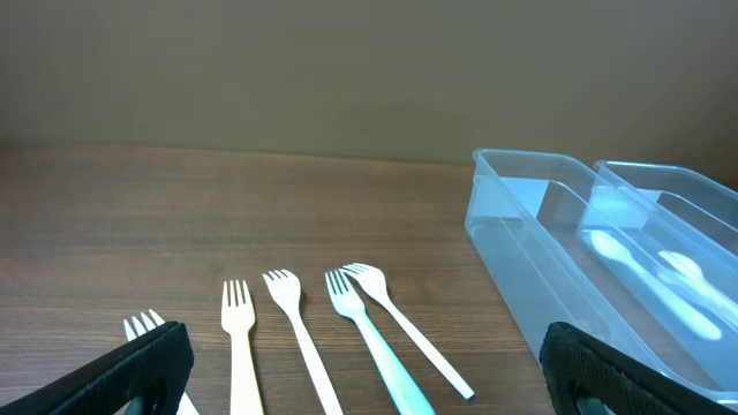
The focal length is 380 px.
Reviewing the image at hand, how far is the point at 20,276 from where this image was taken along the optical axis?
327 mm

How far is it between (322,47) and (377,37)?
0.08 metres

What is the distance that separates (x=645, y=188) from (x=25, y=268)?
0.68 metres

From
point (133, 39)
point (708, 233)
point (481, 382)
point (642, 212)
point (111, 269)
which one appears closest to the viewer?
point (481, 382)

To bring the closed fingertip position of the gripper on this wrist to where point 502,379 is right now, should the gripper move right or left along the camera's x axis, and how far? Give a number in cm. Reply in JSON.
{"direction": "right", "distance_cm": 10.3}

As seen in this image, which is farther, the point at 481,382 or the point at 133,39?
the point at 133,39

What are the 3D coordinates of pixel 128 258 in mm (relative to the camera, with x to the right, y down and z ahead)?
(-235, 48, 360)

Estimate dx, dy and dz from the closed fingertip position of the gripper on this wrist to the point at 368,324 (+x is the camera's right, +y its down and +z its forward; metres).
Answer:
(-0.001, 0.064, 0.222)

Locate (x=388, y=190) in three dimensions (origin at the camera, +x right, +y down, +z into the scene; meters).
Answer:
(0.026, -0.026, 0.540)

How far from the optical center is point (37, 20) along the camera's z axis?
49.4 centimetres

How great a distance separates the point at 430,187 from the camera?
1.859 feet

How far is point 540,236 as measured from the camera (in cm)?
29.7

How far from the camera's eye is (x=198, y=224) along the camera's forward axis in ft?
1.38

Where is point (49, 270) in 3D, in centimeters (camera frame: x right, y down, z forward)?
(-29.2, 5.6, 33.6)

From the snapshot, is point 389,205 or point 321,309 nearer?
point 321,309

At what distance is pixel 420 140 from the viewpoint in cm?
62.6

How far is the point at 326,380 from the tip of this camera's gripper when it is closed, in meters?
0.20

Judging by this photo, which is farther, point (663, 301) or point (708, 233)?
point (708, 233)

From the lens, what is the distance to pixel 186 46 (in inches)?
20.64

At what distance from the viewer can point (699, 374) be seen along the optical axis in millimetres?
315

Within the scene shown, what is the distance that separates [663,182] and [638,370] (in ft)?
1.68

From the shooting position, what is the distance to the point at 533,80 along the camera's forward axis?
586 mm

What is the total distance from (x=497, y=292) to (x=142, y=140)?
567 millimetres

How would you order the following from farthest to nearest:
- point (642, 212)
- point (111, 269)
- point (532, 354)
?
point (642, 212)
point (111, 269)
point (532, 354)

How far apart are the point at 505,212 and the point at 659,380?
0.31 meters

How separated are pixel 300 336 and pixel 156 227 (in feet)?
0.73

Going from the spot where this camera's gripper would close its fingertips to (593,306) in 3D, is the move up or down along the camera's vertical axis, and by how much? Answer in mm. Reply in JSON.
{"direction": "down", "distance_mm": 28}
